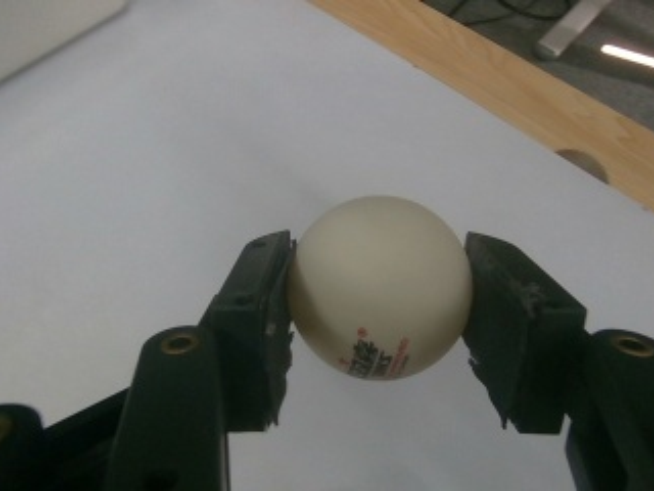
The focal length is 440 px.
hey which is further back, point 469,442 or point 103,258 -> Point 103,258 is more distant.
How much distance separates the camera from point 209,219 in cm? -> Maybe 29.0 cm.
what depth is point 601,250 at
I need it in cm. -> 29.5 cm.
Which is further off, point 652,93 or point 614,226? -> Point 652,93, it's more distant.
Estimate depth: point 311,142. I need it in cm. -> It's roughly 32.1 cm from the lens.
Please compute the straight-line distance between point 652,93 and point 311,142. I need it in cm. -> I get 134.7 cm.
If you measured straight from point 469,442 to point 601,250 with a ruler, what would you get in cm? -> I'd say 15.9 cm.
